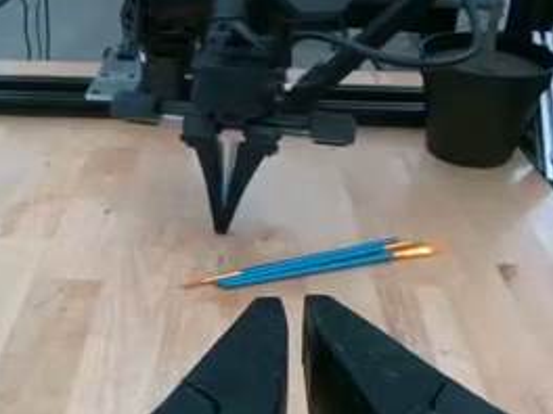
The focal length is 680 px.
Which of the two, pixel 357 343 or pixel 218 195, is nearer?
pixel 357 343

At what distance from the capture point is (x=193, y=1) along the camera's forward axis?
63.5 centimetres

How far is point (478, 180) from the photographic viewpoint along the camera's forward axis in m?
0.63

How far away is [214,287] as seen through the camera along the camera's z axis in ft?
1.51

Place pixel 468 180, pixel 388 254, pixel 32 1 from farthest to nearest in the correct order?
pixel 32 1 > pixel 468 180 > pixel 388 254

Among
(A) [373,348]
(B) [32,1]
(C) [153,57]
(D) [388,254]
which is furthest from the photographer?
(B) [32,1]

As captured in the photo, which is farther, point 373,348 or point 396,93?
point 396,93

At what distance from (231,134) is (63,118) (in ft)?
0.85

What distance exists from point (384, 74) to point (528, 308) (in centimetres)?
41.9

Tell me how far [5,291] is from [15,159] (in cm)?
20.1

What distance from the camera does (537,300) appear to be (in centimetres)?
47.5

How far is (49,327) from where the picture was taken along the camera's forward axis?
1.361 ft

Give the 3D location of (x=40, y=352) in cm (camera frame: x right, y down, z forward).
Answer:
(-14.1, 8.7, 39.6)

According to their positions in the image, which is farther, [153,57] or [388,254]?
[153,57]

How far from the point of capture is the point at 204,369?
78 millimetres

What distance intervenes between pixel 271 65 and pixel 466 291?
20.5 centimetres

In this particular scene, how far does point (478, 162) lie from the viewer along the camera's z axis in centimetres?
64.6

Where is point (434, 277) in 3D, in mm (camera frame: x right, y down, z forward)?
(111, 50, 492)

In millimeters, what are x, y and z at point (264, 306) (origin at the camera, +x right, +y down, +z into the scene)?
(-2, 15, 102)

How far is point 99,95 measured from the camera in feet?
2.29

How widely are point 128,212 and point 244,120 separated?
0.12m

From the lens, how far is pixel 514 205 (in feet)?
1.94

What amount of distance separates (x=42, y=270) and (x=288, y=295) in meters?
0.17
